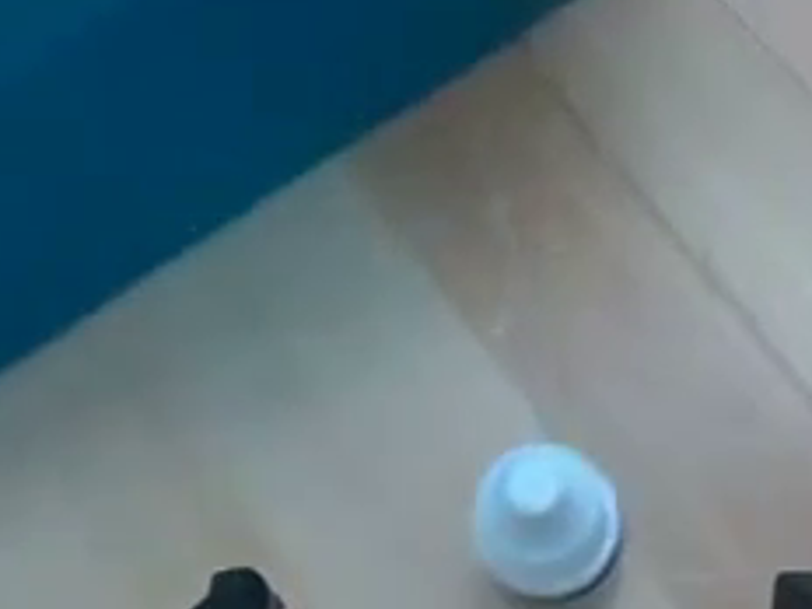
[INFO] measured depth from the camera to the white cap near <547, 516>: 14 cm.
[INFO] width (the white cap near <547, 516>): 2 cm.
